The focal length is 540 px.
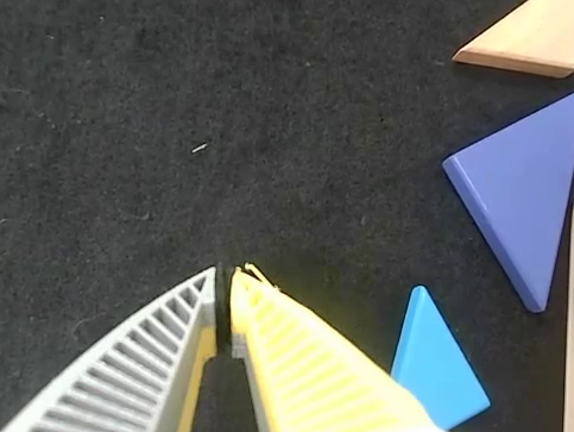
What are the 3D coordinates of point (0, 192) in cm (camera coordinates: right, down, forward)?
(-8.2, -0.7, 15.0)

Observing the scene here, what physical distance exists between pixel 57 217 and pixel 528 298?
5.19 inches

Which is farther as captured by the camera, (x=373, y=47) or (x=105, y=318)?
(x=373, y=47)

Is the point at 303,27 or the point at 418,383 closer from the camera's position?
the point at 418,383

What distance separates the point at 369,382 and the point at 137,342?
1.72 inches

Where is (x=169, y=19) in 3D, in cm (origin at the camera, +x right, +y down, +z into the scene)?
(-3.6, -6.1, 16.4)

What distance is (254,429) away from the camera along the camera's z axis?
0.471ft

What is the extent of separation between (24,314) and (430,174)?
0.121 meters

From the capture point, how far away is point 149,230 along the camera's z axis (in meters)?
0.152

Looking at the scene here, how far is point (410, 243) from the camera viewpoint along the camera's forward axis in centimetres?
15.7

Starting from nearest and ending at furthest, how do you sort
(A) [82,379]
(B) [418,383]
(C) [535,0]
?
(A) [82,379]
(B) [418,383]
(C) [535,0]

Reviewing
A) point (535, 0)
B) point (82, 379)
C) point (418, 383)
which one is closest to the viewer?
point (82, 379)

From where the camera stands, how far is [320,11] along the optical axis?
0.168m

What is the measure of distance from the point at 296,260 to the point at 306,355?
53mm

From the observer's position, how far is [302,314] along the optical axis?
0.113m

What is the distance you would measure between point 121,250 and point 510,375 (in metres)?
0.112

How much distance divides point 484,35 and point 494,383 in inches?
3.91

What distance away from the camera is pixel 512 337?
0.154m

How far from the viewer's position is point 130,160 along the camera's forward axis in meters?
0.155

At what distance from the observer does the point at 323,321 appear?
151 mm

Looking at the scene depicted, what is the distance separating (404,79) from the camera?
16.6cm

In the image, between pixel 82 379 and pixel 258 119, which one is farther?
pixel 258 119

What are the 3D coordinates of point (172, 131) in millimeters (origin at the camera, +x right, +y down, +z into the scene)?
(-34, -25, 157)
